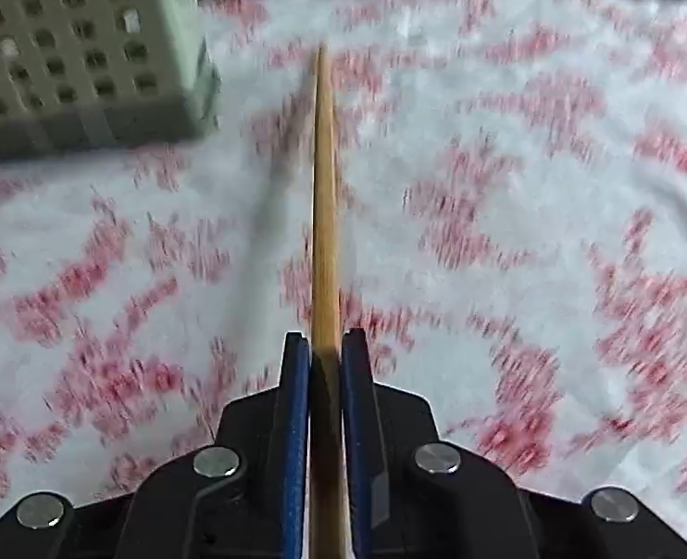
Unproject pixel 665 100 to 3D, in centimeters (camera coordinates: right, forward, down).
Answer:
(15.0, 22.5, -7.8)

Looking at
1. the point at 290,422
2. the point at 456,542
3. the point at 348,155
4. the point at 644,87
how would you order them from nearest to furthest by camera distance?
1. the point at 456,542
2. the point at 290,422
3. the point at 348,155
4. the point at 644,87

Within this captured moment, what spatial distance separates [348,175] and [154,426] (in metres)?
0.11

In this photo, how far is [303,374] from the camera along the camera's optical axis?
106 mm

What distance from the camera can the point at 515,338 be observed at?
0.16m

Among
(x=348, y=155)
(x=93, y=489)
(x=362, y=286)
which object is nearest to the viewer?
(x=93, y=489)

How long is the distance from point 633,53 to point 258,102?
0.630ft

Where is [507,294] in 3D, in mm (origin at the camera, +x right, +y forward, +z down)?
(49, 166, 5)

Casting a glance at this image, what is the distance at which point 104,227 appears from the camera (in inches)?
7.59

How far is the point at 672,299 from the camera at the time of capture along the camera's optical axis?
0.16 meters

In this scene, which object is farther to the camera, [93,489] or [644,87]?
[644,87]

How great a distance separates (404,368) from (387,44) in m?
0.17

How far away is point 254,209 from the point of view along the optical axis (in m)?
0.20

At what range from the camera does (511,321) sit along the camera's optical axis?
0.525 ft

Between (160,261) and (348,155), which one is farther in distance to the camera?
(348,155)

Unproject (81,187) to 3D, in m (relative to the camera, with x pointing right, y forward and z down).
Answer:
(-0.103, 0.207, -0.034)

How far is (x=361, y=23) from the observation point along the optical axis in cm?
27.3

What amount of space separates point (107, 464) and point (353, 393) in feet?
0.27

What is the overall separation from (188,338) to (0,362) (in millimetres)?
64

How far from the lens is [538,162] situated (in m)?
0.20

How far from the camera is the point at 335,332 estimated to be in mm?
129

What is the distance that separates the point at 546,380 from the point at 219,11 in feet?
0.85

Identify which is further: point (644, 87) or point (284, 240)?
point (644, 87)
